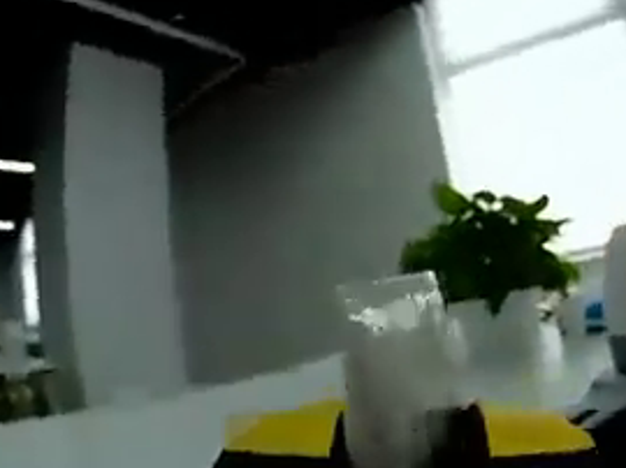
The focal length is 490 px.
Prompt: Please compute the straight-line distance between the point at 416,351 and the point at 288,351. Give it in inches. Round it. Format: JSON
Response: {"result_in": 121}

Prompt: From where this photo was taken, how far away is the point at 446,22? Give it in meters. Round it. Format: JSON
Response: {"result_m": 2.48}

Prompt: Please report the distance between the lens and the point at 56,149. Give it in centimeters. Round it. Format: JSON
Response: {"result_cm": 251}

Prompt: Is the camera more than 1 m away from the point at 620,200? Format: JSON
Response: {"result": true}

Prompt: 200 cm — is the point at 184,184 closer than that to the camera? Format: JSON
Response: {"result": false}

